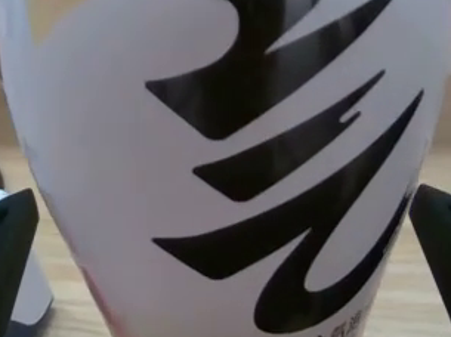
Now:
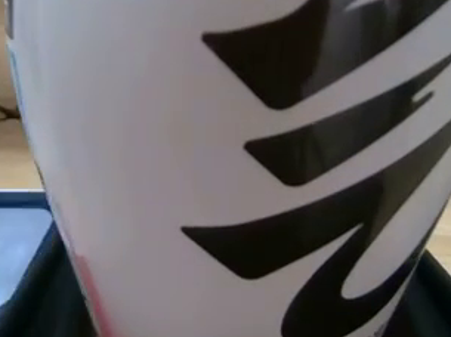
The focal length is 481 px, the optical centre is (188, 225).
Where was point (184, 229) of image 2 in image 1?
moved
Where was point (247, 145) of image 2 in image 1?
moved
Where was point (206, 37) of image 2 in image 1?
moved
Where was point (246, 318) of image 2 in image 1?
moved
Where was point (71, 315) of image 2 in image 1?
on the gripper
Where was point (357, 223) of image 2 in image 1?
on the gripper
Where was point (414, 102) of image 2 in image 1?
on the gripper
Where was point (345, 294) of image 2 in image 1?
on the gripper
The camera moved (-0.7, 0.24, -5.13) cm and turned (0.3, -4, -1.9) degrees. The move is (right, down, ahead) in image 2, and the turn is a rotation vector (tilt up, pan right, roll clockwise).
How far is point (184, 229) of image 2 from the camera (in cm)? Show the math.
Match in image 1: it moved, so can't triangulate
Depth by eye ≈ 6.0 cm
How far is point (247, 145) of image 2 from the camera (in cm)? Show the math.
Match in image 1: it moved, so can't triangulate
Depth by eye ≈ 5.4 cm
